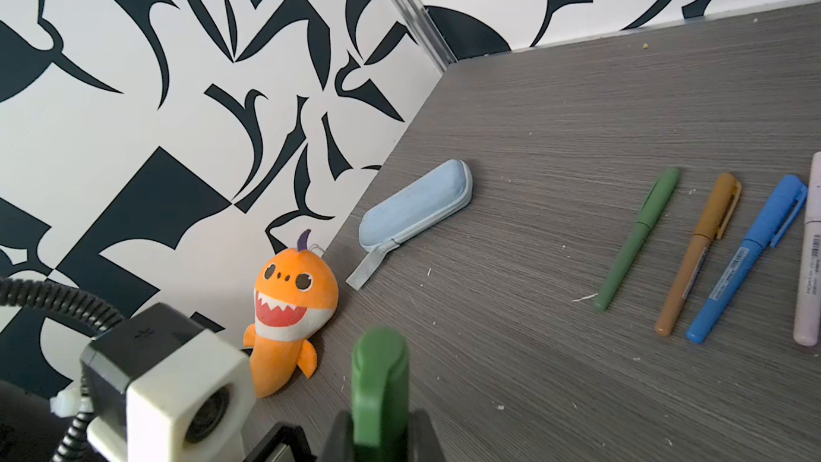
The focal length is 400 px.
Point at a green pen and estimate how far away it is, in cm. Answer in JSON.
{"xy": [637, 236], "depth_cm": 34.8}
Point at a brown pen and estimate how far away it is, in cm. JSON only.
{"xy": [700, 251], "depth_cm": 30.9}
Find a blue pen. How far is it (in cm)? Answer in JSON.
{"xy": [747, 259], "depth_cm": 28.7}
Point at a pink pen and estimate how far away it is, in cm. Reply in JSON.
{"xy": [820, 242], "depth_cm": 26.5}
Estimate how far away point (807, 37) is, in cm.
35.8
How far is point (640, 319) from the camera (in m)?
0.319
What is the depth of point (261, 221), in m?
0.693
